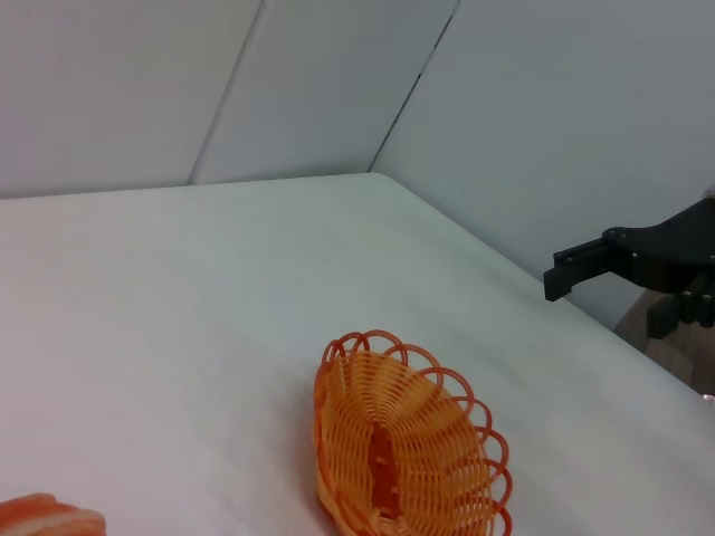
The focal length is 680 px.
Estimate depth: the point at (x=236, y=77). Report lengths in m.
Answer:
0.581
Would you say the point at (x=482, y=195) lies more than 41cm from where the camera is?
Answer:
Yes.
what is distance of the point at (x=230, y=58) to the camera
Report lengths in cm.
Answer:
55.9
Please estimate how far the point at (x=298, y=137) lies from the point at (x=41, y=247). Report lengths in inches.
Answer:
13.8
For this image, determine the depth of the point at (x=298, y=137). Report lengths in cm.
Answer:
73.2
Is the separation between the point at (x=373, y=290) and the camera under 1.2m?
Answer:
Yes.
